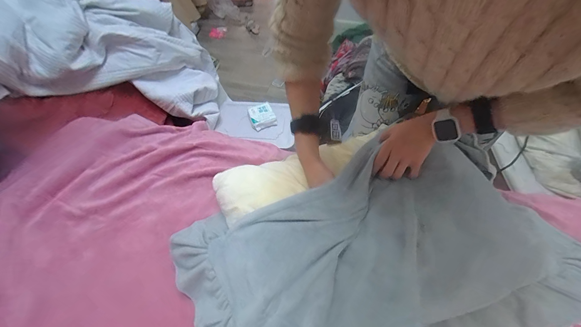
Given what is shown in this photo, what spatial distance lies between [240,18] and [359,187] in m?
2.111

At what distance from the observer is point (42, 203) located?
2.069 feet

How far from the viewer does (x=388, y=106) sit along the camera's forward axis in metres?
0.614

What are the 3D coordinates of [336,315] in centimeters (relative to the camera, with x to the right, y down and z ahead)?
(7.5, 24.8, 41.1)

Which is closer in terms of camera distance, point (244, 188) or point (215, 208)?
point (244, 188)

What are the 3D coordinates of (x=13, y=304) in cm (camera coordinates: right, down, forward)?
(-56.8, 28.9, 51.7)

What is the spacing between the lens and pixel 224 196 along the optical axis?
0.545 metres

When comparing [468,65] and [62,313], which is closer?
[468,65]

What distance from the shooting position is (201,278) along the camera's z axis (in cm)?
49.8

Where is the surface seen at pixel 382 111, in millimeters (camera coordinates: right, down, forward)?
(228, -129, 625)

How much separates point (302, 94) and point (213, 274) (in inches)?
15.09

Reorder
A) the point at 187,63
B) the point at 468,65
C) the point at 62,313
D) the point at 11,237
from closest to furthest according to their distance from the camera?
the point at 468,65, the point at 62,313, the point at 11,237, the point at 187,63

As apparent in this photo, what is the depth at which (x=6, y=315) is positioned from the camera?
0.503 m

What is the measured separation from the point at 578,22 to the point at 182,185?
2.365 ft

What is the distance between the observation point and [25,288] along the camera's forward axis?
53.6cm

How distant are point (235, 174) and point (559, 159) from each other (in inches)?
38.21

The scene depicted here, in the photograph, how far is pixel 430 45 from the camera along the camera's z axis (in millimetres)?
268

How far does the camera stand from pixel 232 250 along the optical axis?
1.607 feet

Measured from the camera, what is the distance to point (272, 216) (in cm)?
47.6

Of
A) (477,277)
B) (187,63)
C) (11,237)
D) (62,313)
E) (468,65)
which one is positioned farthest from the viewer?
(187,63)

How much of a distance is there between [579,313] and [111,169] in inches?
43.73

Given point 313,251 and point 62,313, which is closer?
point 313,251

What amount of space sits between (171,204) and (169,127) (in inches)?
11.81
